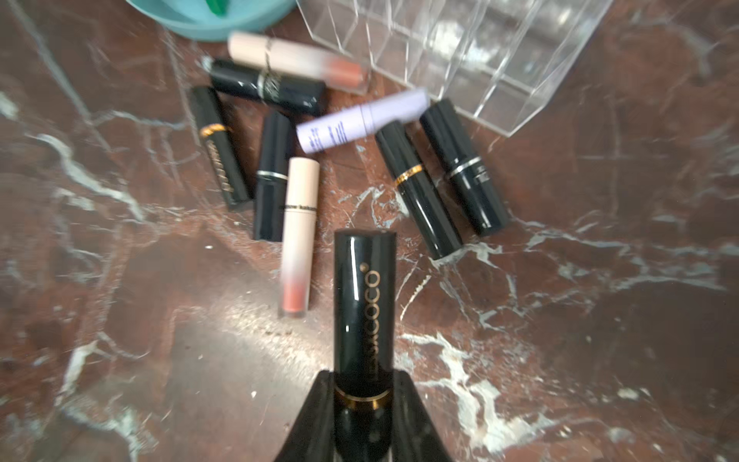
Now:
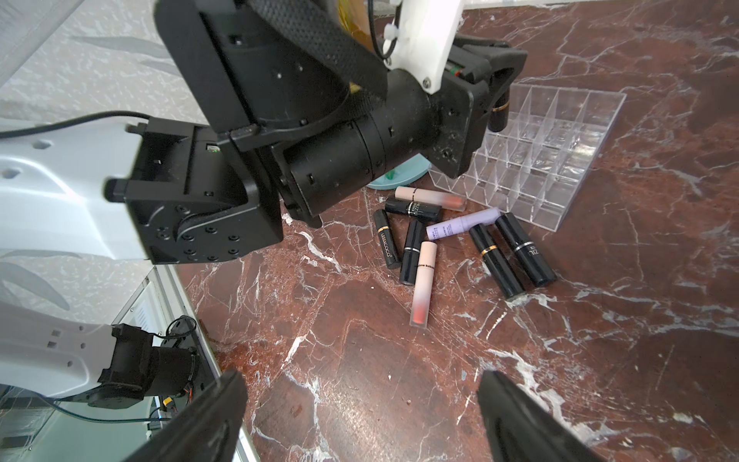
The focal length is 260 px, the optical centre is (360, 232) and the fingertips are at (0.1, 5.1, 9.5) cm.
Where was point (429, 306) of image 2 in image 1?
[311, 276]
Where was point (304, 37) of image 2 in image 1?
out of view
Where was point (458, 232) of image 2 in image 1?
[357, 137]
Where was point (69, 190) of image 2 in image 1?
out of view
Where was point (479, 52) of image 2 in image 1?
out of view
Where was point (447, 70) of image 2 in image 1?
out of view
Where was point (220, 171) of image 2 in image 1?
out of view
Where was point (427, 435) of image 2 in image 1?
out of view
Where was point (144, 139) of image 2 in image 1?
out of view
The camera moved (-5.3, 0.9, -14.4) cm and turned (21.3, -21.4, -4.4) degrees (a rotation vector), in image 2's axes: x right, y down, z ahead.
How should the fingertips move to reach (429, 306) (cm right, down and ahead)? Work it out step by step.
In image 1: (311, 276)
Lens distortion: small
Without the rotation = (311, 276) rotated by (-21.3, 21.4, 4.4) degrees = (402, 388)
Parallax in y = 388 - 306 = 82 px
Pixels from centre = 388 - 232 = 156 px
Depth = (focal length * move down - pixels from centre * move ahead) / parallax = (260 * 0.9 - 156 * (-14.4)) / 82 = (234 - (-2246.4)) / 82 = 2480.4 / 82 = 30.2 cm
Right of the camera: about 8.0 cm
Down from the camera: about 8.0 cm
Offset = (right, down, depth) - fingertips = (8.0, 8.0, 30.2) - (0.1, 5.1, 9.5) = (7.9, 2.9, 20.7) cm
Would the fingertips close on that exact spot? no
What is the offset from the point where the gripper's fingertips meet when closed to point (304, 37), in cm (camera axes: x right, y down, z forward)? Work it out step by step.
In image 1: out of view, so can't triangulate
Depth: about 9.8 cm
Right of the camera: about -2.1 cm
Down from the camera: about -6.9 cm
Offset = (right, down, depth) - fingertips = (-2.1, -6.9, 9.8) - (0.1, 5.1, 9.5) = (-2.2, -12.0, 0.3) cm
Would the fingertips close on that exact spot? no
